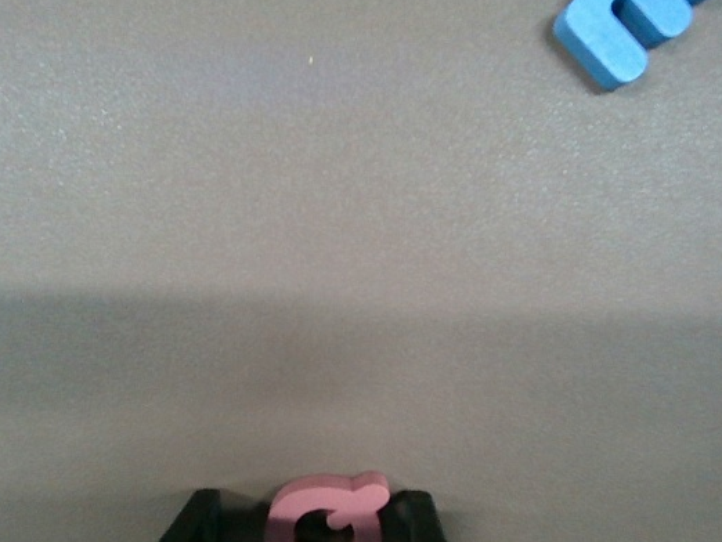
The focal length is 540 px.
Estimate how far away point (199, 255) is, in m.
0.141
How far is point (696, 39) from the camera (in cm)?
13.3
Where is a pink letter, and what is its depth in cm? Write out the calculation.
Location: (352, 501)
Opposite edges: (268, 519), (380, 538)
Size in pixels = sqrt((380 - 268)^2 + (538 - 519)^2) = 114 px
Physical size: about 3.1 cm
Distance = focal length * physical size / size in pixels = 540 * 3.1 / 114 = 14.7 cm
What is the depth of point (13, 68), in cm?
13.4
